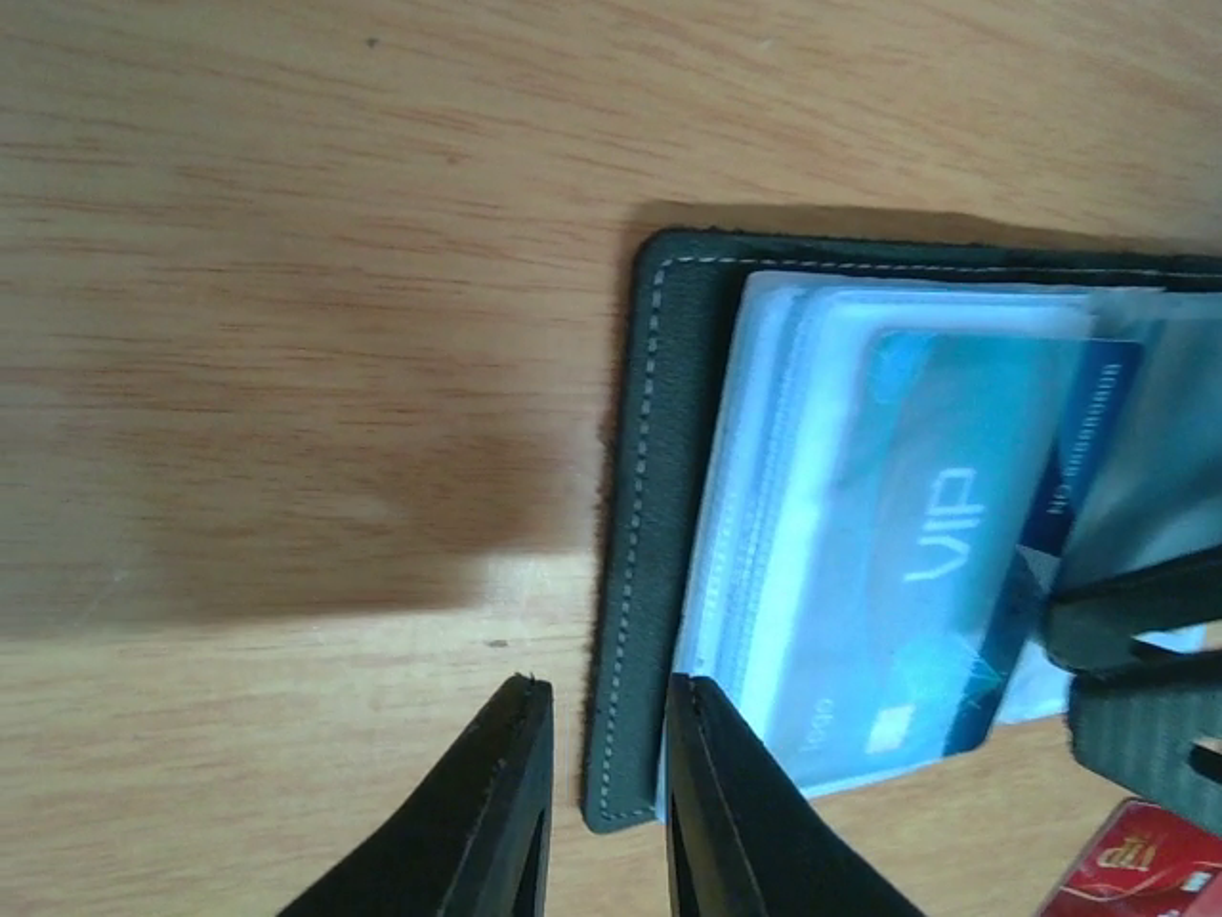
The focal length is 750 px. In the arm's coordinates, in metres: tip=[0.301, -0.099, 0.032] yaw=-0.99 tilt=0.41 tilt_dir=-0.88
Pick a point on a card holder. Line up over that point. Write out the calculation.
Card holder: at (690, 272)
Where the gripper would land: (552, 620)
Offset right in the image: about 0.018 m
Offset up in the image: about 0.053 m
Image right, in the arm's axes = (cos(yaw), sin(yaw)) = (cos(-0.99), sin(-0.99)) = (0.549, -0.836)
Image up, in the arm's axes = (-sin(yaw), cos(yaw)) = (0.836, 0.549)
Move = offset right * image right + offset up * image up = 0.018 * (0.549, -0.836) + 0.053 * (0.836, 0.549) = (0.054, 0.014) m
New position = tip + move = (0.301, -0.099) + (0.054, 0.014) = (0.355, -0.085) m
Length of the move = sqrt(0.054^2 + 0.014^2) = 0.056 m
Lined up before the move (within 0.02 m)? 0.056 >= 0.02, so no
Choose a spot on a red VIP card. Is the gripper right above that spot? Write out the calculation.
Red VIP card: at (1152, 864)
Where the gripper would land: (552, 620)
Offset right in the image: about 0.197 m
Offset up in the image: about -0.146 m
Image right, in the arm's axes = (cos(yaw), sin(yaw)) = (cos(-0.99), sin(-0.99)) = (0.549, -0.836)
Image up, in the arm's axes = (-sin(yaw), cos(yaw)) = (0.836, 0.549)
Move = offset right * image right + offset up * image up = 0.197 * (0.549, -0.836) + (-0.146) * (0.836, 0.549) = (-0.014, -0.245) m
New position = tip + move = (0.301, -0.099) + (-0.014, -0.245) = (0.287, -0.344) m
Length of the move = sqrt((-0.014)^2 + (-0.245)^2) = 0.245 m
Lined up (within 0.02 m)? 0.245 >= 0.02, so no
